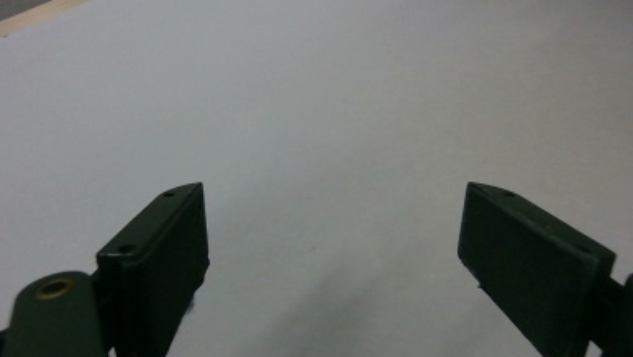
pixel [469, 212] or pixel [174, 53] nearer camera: pixel [469, 212]
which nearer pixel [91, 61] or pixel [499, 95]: pixel [499, 95]
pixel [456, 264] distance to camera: 0.145 metres
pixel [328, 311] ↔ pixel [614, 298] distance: 0.092 metres
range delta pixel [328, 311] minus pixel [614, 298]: 0.072 metres
